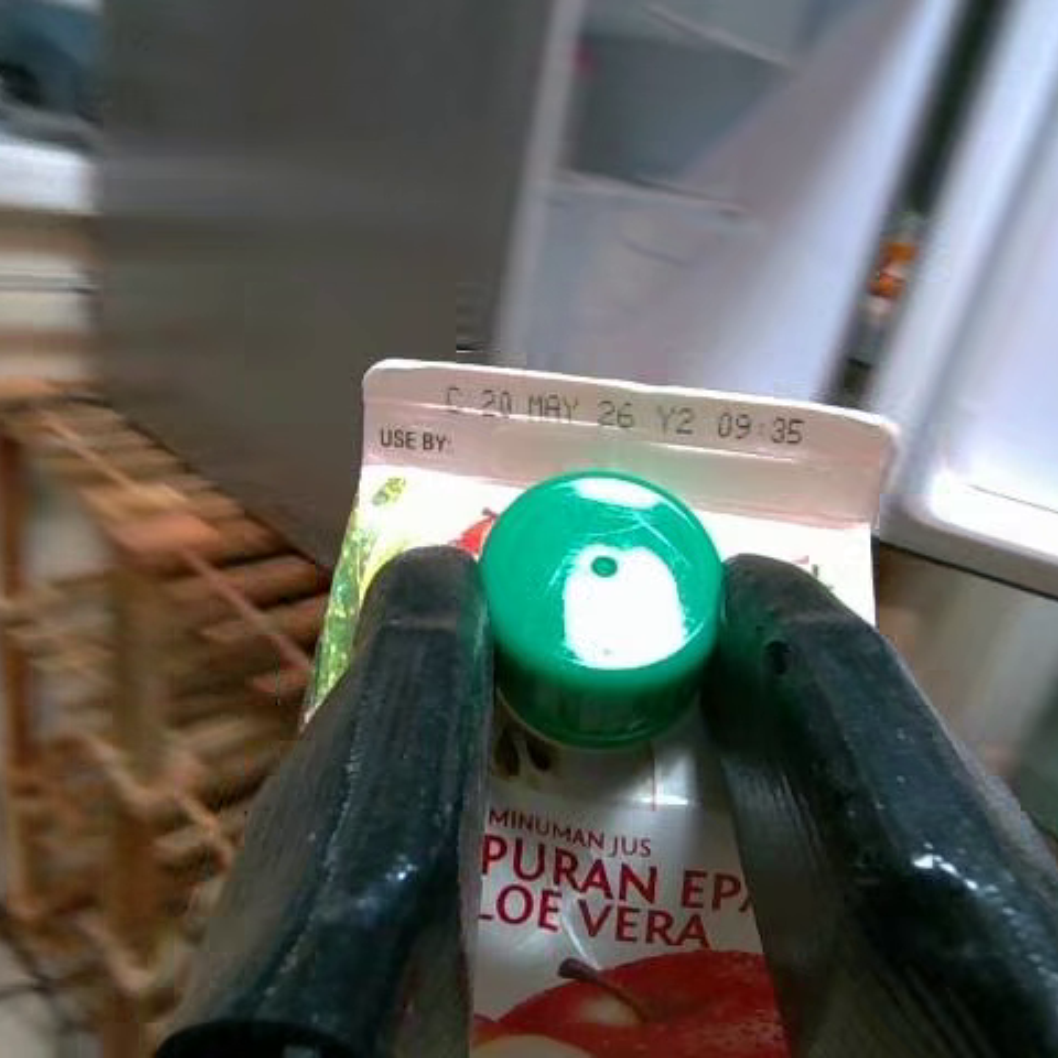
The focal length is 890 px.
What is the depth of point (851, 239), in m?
0.63
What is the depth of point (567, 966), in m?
0.10
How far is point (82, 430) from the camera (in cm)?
63.1
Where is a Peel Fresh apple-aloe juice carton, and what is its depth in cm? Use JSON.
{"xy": [618, 935], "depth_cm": 9.8}
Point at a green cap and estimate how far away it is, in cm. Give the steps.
Pixel: (602, 571)
Edges: (600, 472), (600, 748)
Size in the image = 748 - 472 = 276 px
True size: about 3.0 cm
Distance from the camera = focal length * true size / size in the image = 890 * 3.0 / 276 = 9.7 cm
